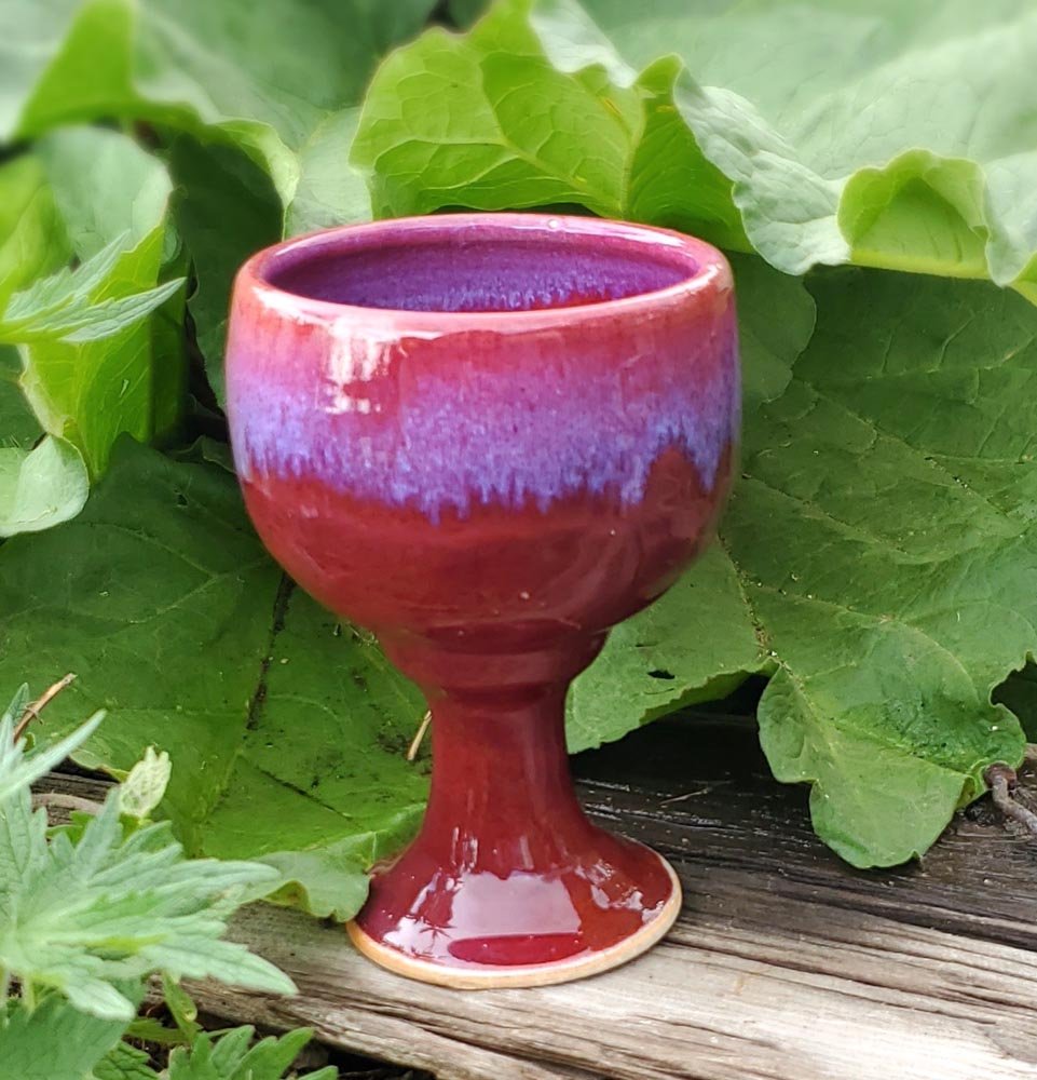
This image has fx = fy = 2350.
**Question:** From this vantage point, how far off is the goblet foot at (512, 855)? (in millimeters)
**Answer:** 451 mm

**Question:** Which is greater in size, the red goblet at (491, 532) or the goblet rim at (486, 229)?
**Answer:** The red goblet

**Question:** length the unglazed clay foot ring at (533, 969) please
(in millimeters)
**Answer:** 58 mm

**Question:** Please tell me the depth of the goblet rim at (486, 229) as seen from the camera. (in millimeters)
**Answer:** 455 mm

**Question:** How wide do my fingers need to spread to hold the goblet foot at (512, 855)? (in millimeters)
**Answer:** 62 mm

